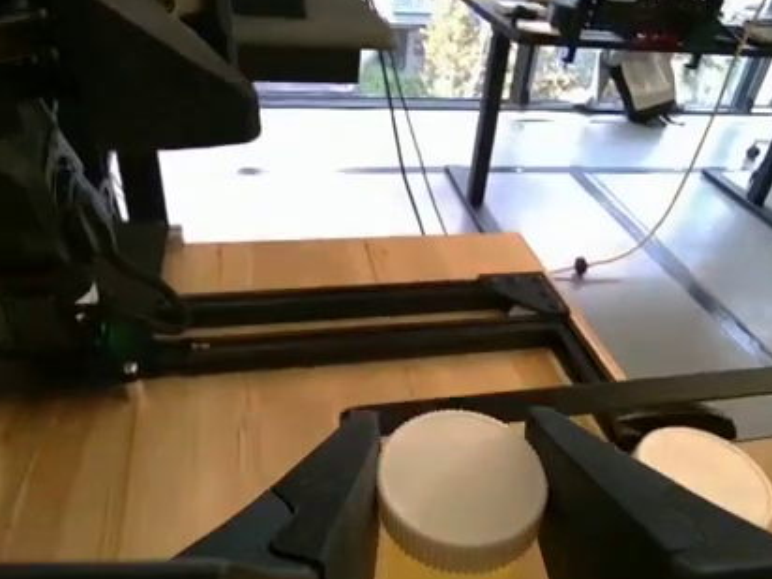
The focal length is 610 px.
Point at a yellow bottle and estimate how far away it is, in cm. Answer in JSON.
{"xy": [461, 486], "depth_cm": 9.0}
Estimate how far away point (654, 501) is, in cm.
7.1
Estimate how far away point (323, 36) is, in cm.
68.0
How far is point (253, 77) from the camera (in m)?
0.679
